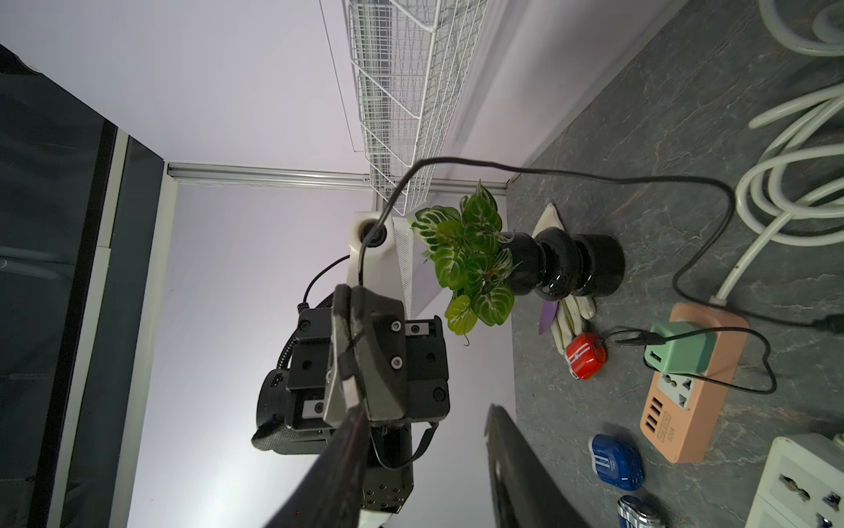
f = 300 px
To reach the orange power strip at [678, 430], the hand has to go right.
The distance from the fingertips to the green adapter at [684, 356] is 297 mm.
As far as I can tell, the orange power strip at [678, 430] is 305 mm from the camera.
